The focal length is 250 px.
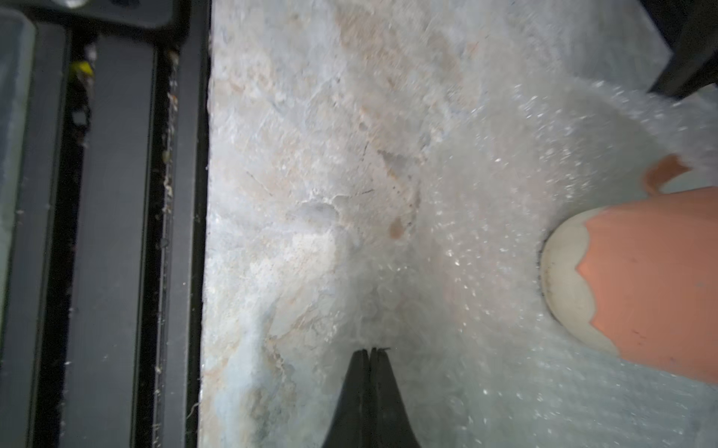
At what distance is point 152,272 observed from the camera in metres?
0.108

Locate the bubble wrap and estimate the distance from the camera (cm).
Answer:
[485,232], 16.7 cm

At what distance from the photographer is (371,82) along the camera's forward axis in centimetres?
15.0

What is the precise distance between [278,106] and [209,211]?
2.38 inches

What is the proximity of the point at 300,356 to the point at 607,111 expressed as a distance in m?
0.310

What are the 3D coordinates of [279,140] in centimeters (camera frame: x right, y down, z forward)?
(-4.4, -3.9, 13.0)

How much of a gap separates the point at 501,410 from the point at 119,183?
0.234 m

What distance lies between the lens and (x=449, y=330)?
15.3cm

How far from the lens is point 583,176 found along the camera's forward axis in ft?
0.677

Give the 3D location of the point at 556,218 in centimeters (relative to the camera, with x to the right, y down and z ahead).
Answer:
(14.6, -0.3, 19.2)

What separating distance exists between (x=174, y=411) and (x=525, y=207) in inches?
8.88

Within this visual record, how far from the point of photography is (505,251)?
17.2 centimetres

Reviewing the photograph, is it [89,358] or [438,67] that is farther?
[438,67]

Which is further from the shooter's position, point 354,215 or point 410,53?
point 410,53

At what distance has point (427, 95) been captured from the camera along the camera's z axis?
0.533 feet

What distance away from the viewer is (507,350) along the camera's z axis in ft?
0.545

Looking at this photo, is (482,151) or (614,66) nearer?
(482,151)

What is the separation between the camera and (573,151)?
204 mm
